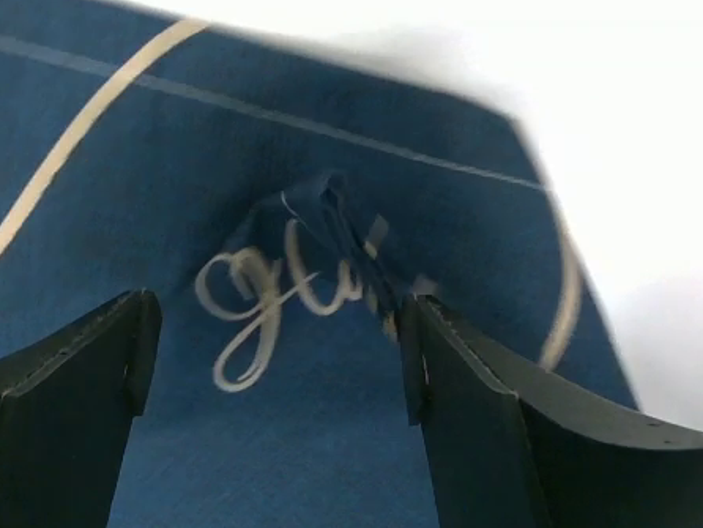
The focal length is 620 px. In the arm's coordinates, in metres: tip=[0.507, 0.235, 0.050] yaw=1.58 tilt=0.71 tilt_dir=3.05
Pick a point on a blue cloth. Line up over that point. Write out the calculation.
Blue cloth: pixel (252, 167)
Spot straight below the gripper: (273, 282)
Error right in the picture ≈ -0.005 m
Error up in the picture ≈ 0.032 m
Picture right, in the arm's axes = (cos(yaw), sin(yaw)) = (cos(1.58), sin(1.58)) = (-0.009, 1.000)
Picture up, in the arm's axes = (-sin(yaw), cos(yaw)) = (-1.000, -0.009)
Move = error right * picture right + error up * picture up = -0.005 * (-0.009, 1.000) + 0.032 * (-1.000, -0.009) = (-0.032, -0.005) m
Goal = tip + move = (0.507, 0.235) + (-0.032, -0.005) = (0.475, 0.230) m
Length of the move = sqrt((-0.032)^2 + (-0.005)^2) = 0.032 m
Already lined up (within 0.02 m)? 0.032 >= 0.02, so no
